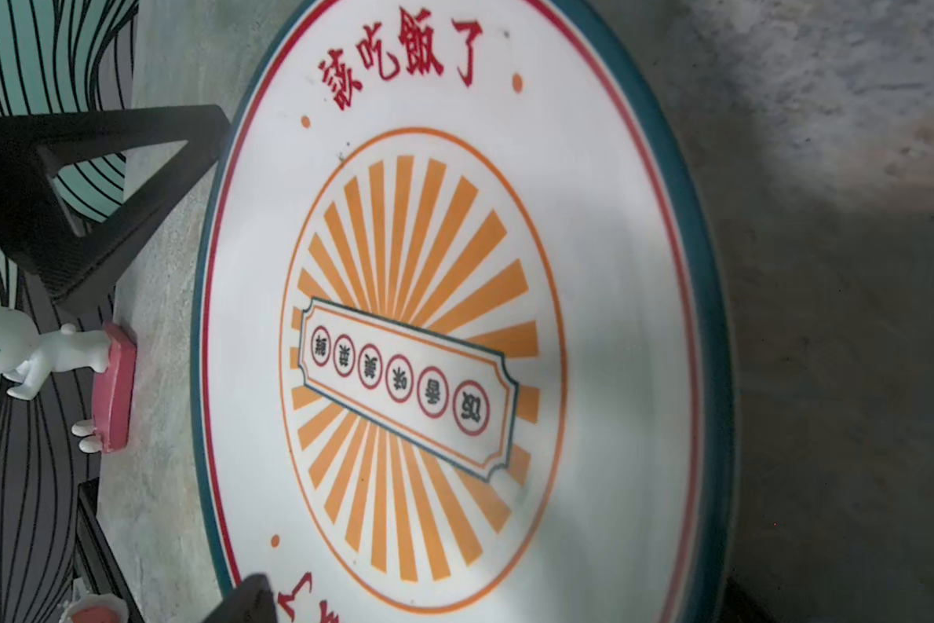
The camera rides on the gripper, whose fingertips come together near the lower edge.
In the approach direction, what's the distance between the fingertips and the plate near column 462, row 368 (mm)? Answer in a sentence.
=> The remaining forward travel before the fingers are even with the plate near column 462, row 368 is 46 millimetres.
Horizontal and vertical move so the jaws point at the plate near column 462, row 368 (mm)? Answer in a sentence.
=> The end effector points straight at the plate near column 462, row 368 after shifting 3 millimetres to the left and 16 millimetres up.
